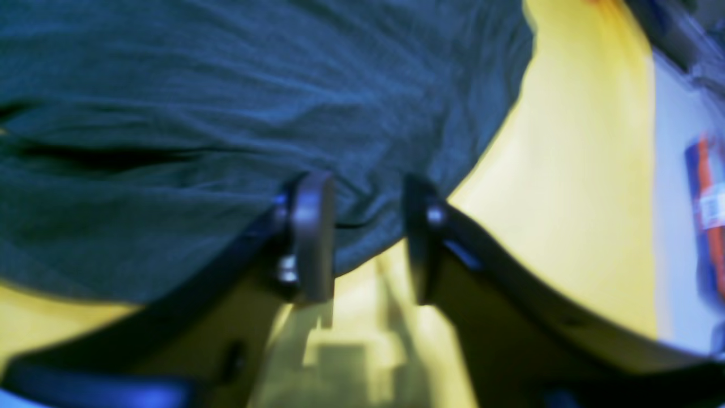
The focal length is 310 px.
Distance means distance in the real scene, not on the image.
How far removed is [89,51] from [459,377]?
299mm

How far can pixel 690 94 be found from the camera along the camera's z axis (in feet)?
1.204

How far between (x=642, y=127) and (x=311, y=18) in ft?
1.133

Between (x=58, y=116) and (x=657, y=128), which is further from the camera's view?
(x=657, y=128)

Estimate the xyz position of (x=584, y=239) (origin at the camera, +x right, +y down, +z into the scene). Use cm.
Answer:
(17.8, 2.8, 24.9)

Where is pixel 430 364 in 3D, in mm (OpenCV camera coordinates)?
(40, 96, 185)

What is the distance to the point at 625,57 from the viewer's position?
353 millimetres

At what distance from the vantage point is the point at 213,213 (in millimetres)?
176

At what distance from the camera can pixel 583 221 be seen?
0.254m

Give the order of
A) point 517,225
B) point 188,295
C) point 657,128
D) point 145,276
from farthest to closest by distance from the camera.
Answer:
point 657,128 > point 517,225 > point 145,276 > point 188,295

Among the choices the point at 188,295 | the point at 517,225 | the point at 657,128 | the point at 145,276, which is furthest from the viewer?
the point at 657,128

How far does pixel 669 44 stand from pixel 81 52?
599 mm

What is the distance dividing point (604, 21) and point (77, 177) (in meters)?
0.522

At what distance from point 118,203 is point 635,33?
0.552m

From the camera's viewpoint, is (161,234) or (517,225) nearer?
(161,234)

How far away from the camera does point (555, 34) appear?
32.7 cm

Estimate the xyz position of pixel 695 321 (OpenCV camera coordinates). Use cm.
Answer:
(27.8, 9.8, 25.3)

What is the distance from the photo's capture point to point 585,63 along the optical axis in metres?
0.327

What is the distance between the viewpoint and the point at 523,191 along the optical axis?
246 mm

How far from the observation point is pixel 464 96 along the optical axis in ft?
0.856

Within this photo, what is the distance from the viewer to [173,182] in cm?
17.8

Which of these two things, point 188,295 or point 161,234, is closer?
point 188,295

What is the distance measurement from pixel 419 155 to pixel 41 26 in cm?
25.1
